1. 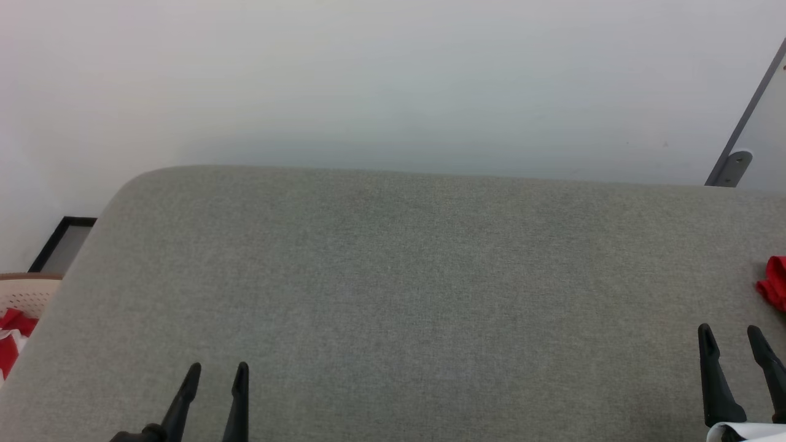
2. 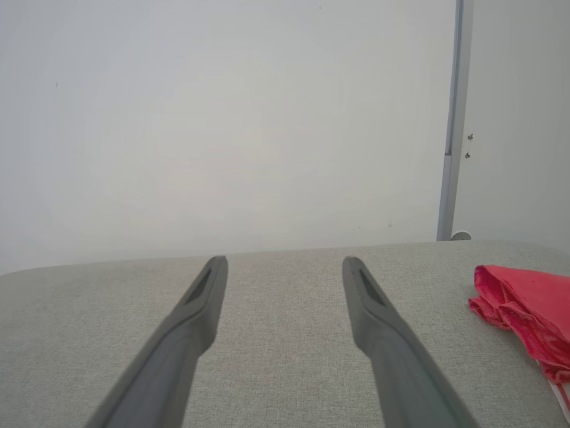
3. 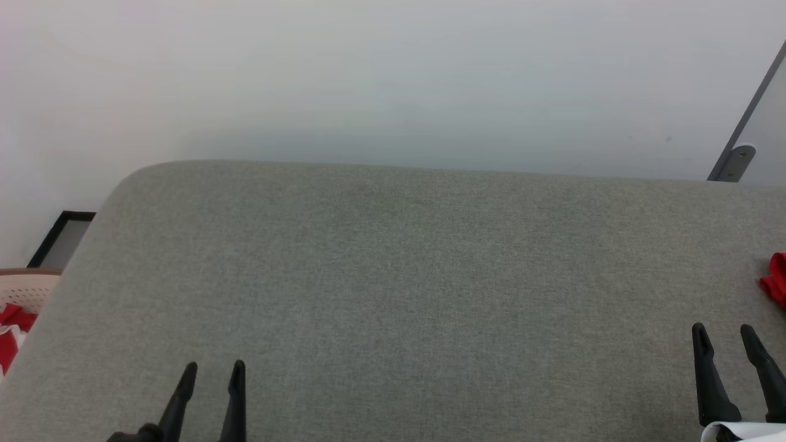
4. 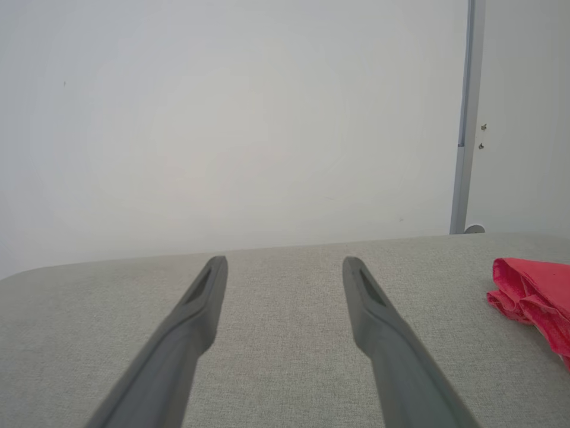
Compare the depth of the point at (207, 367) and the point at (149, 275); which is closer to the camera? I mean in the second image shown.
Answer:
point at (207, 367)
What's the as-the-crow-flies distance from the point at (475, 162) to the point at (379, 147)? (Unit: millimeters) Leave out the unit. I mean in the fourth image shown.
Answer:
191
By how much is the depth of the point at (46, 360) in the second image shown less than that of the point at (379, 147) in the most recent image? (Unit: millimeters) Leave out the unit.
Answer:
265
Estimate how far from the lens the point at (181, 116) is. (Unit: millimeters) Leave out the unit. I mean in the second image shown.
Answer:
575
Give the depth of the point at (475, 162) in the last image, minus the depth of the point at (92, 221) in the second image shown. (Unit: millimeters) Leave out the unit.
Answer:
-87
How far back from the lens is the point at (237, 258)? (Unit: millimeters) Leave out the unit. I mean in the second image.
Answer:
485
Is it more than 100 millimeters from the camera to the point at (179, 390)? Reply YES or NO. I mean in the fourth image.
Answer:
NO
